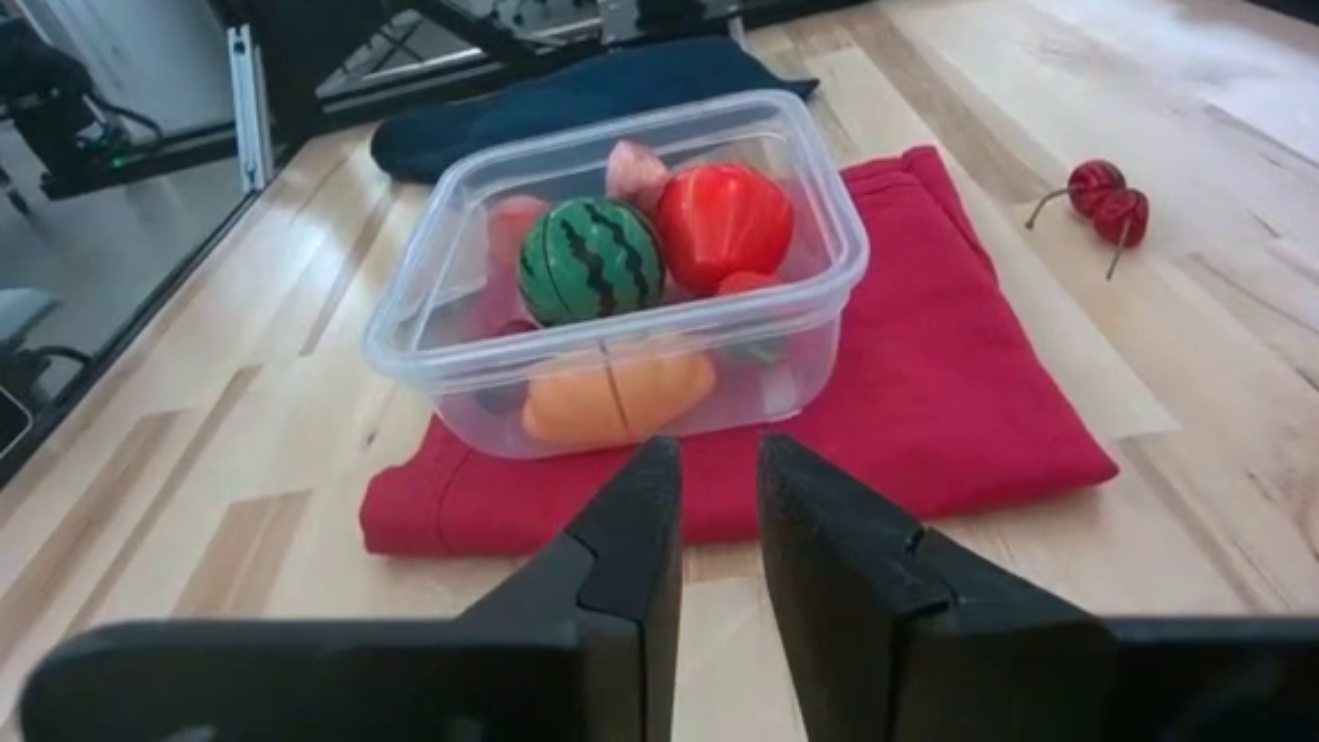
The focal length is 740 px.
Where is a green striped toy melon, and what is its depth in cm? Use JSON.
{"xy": [589, 262], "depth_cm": 29.1}
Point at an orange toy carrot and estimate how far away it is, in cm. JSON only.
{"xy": [610, 395], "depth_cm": 24.9}
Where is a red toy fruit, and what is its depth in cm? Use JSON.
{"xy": [720, 225], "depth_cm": 30.5}
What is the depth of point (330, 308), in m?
0.425
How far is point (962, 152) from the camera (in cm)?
40.3
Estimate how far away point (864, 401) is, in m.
0.260
